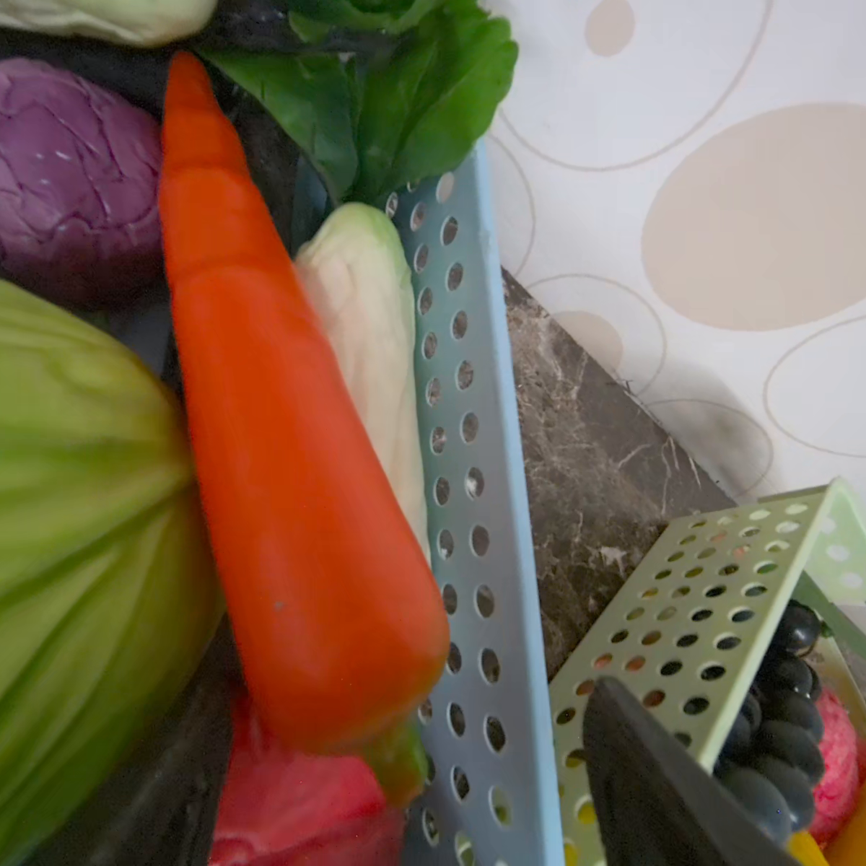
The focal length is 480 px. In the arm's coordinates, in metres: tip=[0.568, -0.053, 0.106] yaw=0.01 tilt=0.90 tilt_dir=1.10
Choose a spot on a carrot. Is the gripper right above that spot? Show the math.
Carrot: at (339, 620)
Where the gripper would land: (399, 713)
Error right in the picture ≈ -0.018 m
Error up in the picture ≈ 0.017 m
Picture right, in the arm's axes = (cos(yaw), sin(yaw)) = (cos(0.01), sin(0.01)) = (1.000, 0.010)
Picture up, in the arm's axes = (-sin(yaw), cos(yaw)) = (-0.010, 1.000)
Move = error right × picture right + error up × picture up = -0.018 × (1.000, 0.010) + 0.017 × (-0.010, 1.000) = (-0.018, 0.017) m
Target = tip + move = (0.568, -0.053) + (-0.018, 0.017) = (0.550, -0.036) m
Distance to move = √((-0.018)² + 0.017²) = 0.025 m
Lined up (within 0.02 m)? 0.025 ≥ 0.02, so no
